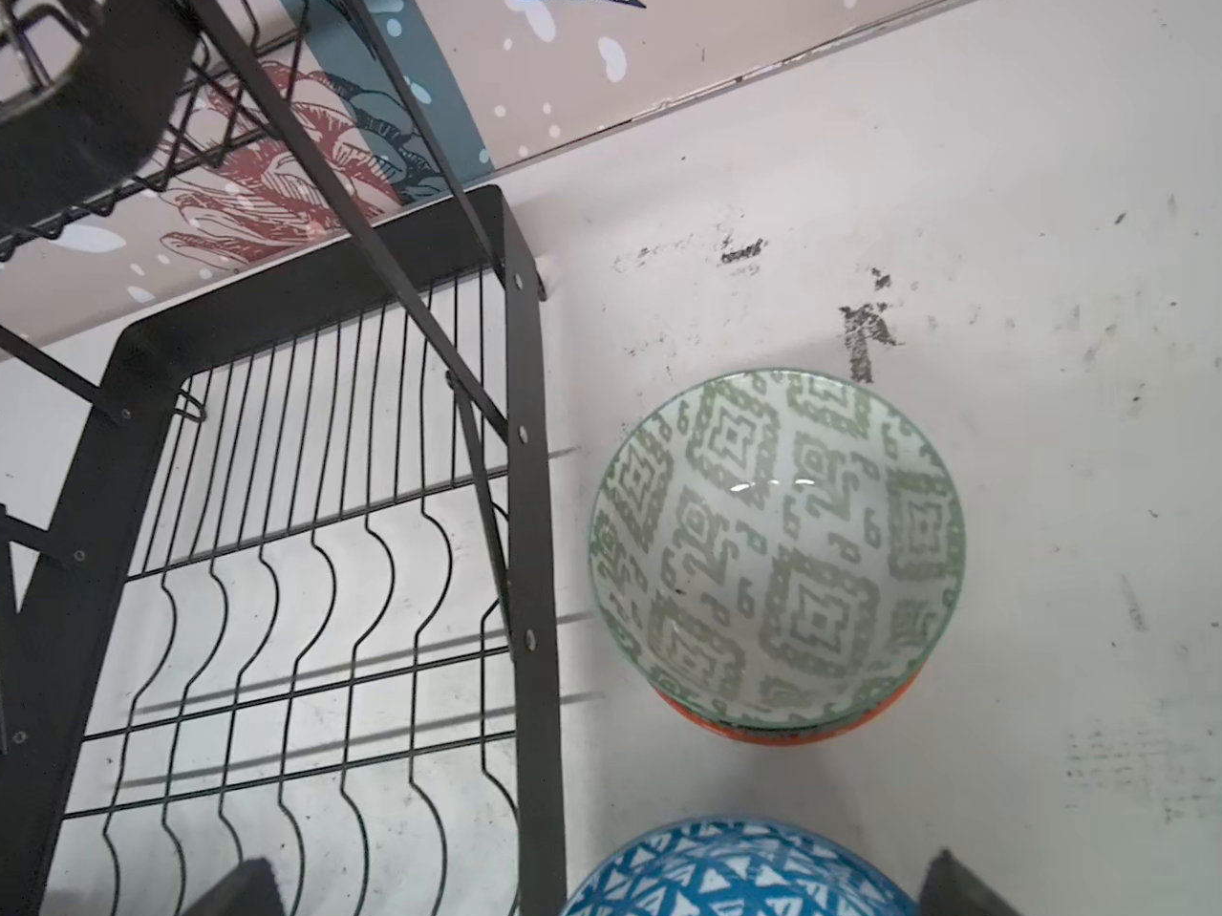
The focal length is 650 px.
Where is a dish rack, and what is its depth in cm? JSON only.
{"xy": [272, 645], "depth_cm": 36.3}
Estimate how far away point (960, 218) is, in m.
0.341
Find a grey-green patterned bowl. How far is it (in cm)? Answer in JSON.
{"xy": [776, 529], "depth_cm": 25.7}
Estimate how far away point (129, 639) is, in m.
0.407
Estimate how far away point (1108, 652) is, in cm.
24.2
